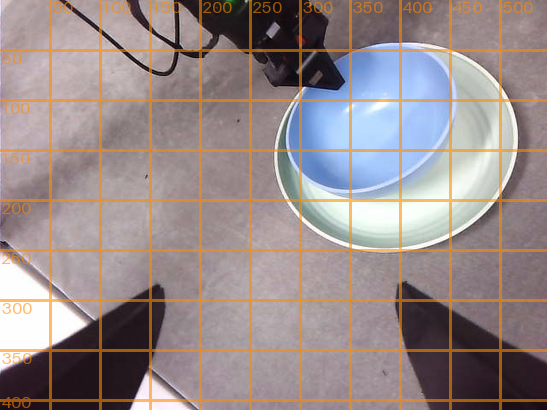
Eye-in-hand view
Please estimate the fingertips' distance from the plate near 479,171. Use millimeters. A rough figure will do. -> 257
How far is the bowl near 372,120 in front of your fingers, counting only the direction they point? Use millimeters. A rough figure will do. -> 262
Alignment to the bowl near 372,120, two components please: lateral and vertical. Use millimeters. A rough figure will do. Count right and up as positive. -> +86, +14
